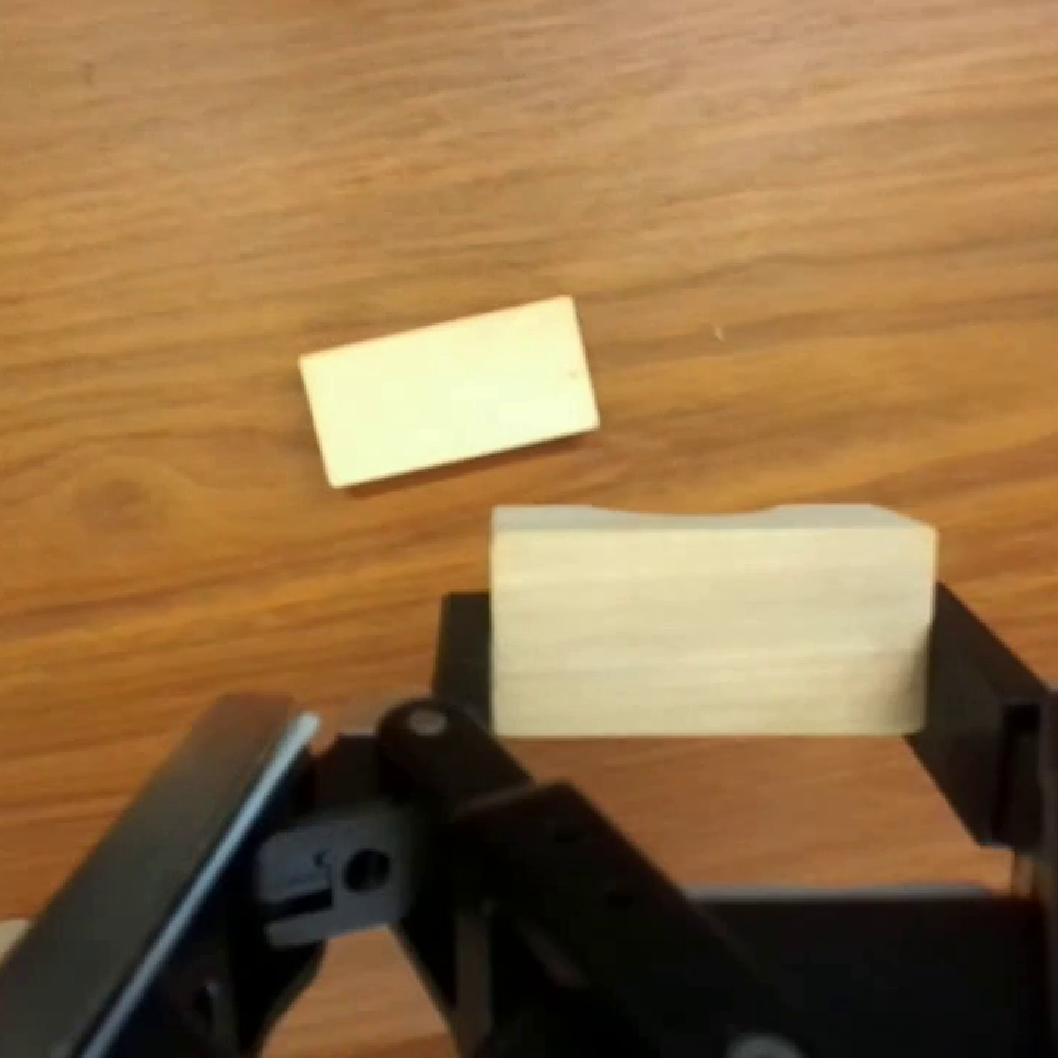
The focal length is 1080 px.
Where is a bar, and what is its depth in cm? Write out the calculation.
Position in the image: (448, 393)
Endpoints: (314, 424), (587, 361)
Apparent span = √((587 − 314)² + (424 − 361)²) = 280 px
Actual span ≈ 6.0 cm
Distance = focal length × actual span / apparent span = 1080 × 6.0 / 280 = 23.1 cm
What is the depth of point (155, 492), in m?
0.25
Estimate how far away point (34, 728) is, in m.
0.25
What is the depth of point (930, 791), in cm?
26.5
